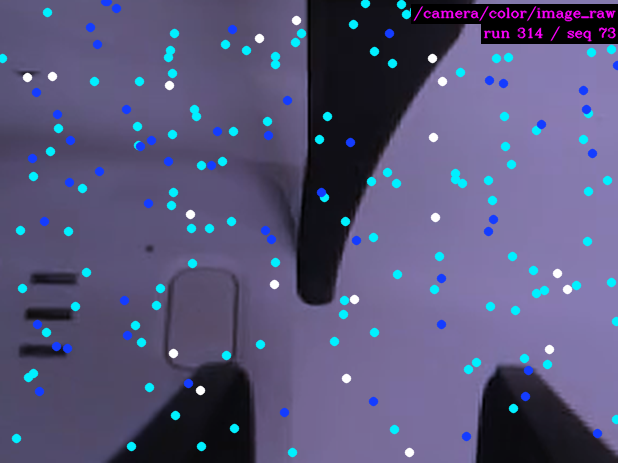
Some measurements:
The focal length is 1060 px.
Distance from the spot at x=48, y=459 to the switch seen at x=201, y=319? roughly 33 mm
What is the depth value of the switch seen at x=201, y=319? roughly 183 mm
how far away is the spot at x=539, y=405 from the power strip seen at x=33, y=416 roughly 97 mm
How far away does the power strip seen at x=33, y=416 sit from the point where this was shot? roughly 174 mm
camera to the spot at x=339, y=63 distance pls roughly 155 mm
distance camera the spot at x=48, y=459 roughly 171 mm
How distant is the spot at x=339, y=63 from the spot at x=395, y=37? roughly 9 mm
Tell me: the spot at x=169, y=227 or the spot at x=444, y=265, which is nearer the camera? the spot at x=169, y=227
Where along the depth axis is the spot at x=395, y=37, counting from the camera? roughly 151 mm
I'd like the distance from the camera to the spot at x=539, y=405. roughly 105 mm
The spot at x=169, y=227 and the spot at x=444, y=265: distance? roughly 61 mm
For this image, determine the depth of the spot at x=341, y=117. roughly 163 mm
